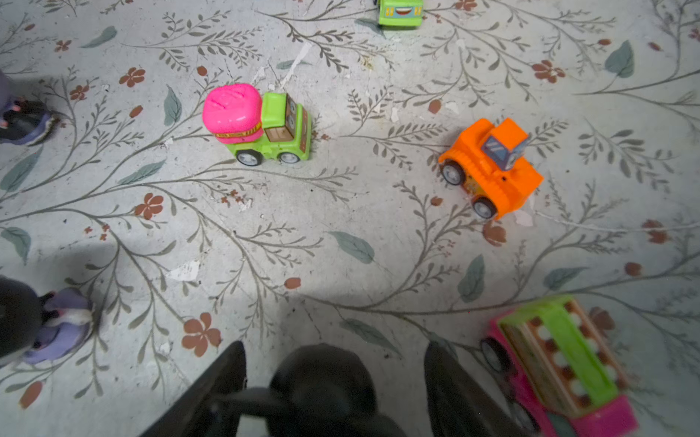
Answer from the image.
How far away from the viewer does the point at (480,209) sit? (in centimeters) 13.5 centimeters.
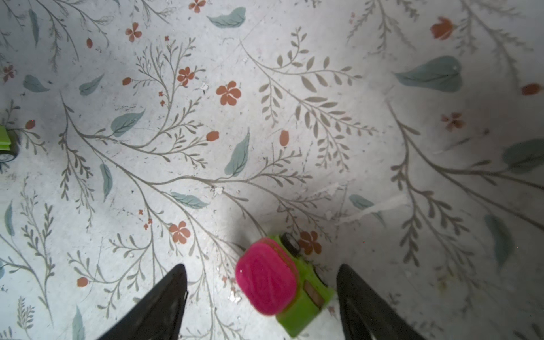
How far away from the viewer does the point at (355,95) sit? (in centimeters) 11.5 centimeters.
